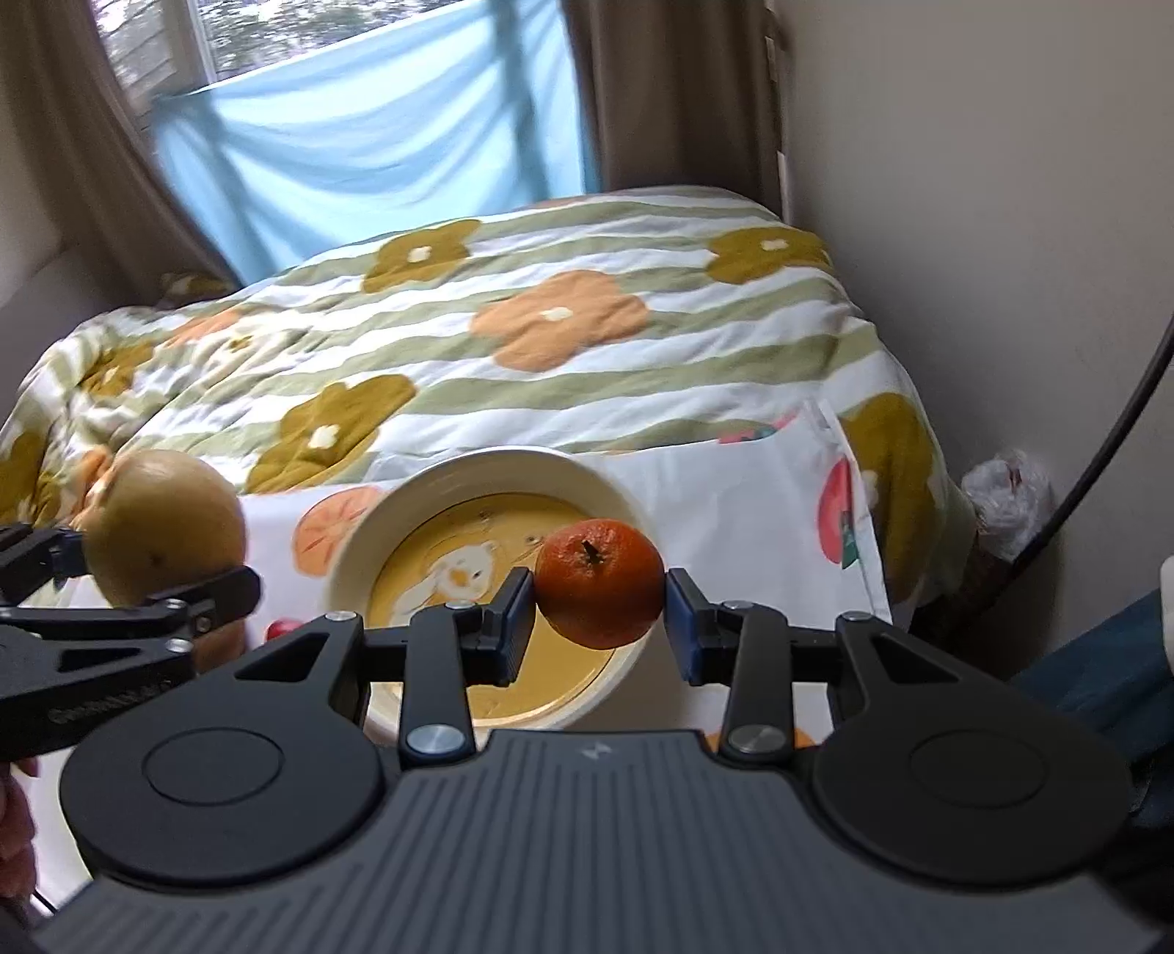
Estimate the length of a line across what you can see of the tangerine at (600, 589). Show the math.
Physical span ≈ 3.5 cm
Endpoints: (591, 518), (608, 650)
Span in pixels = √((608 − 591)² + (650 − 518)²) = 133 px
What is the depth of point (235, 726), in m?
0.051
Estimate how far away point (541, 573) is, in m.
0.137
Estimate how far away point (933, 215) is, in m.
0.706
